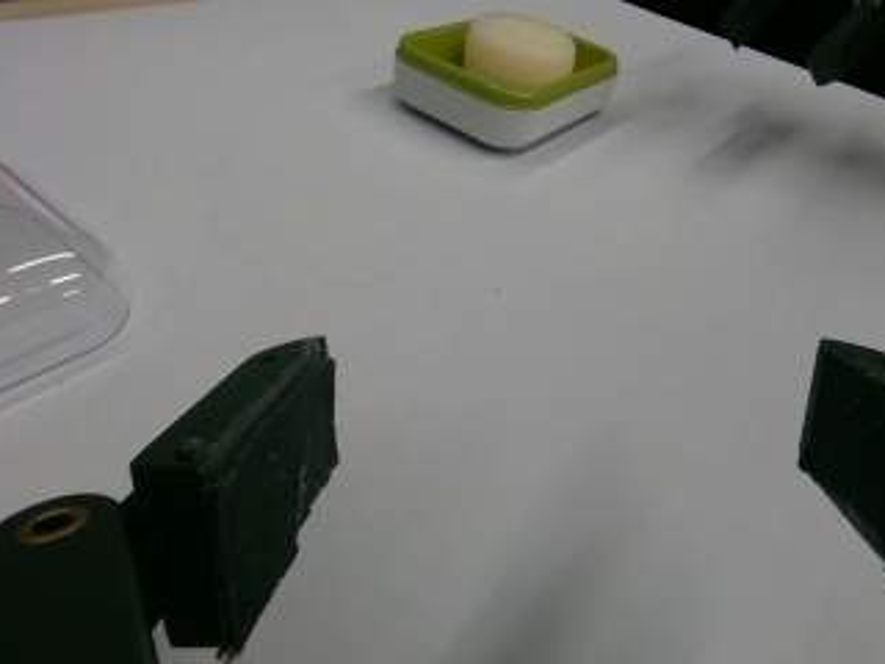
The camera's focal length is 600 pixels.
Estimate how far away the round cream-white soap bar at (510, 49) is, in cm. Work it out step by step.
Real span: about 6.2 cm
Edges: (469, 41), (574, 62)
Span in pixels = sqrt((574 - 469)^2 + (62 - 41)^2) = 107 px
Depth = focal length * real span / span in pixels = 600 * 6.2 / 107 = 34.8 cm
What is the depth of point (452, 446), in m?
0.18
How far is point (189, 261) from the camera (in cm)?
22.1
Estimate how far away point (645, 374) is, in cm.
22.6
